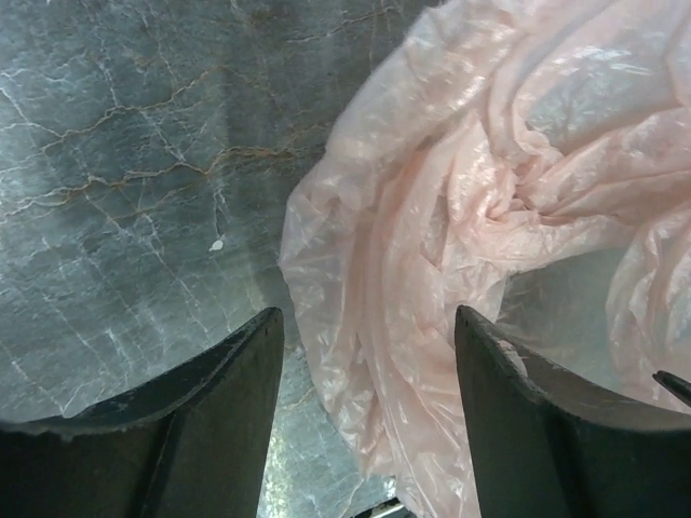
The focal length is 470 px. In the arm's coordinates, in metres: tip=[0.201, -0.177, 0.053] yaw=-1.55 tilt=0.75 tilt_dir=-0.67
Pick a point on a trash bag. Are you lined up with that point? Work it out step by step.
Trash bag: pixel (565, 128)
Spot straight below the gripper: (332, 293)
Offset right in the picture ~ 0.101 m
Offset up in the picture ~ 0.055 m
Picture right, in the arm's axes = (cos(yaw), sin(yaw)) = (cos(-1.55), sin(-1.55)) = (0.021, -1.000)
Picture up, in the arm's axes = (-sin(yaw), cos(yaw)) = (1.000, 0.021)
Move = offset right * picture right + offset up * picture up = 0.101 * (0.021, -1.000) + 0.055 * (1.000, 0.021) = (0.057, -0.100) m
Target = tip + move = (0.201, -0.177) + (0.057, -0.100) = (0.258, -0.277) m
Distance to move = sqrt(0.057**2 + (-0.100)**2) = 0.115 m
Lined up (within 0.02 m)? 0.115 >= 0.02, so no
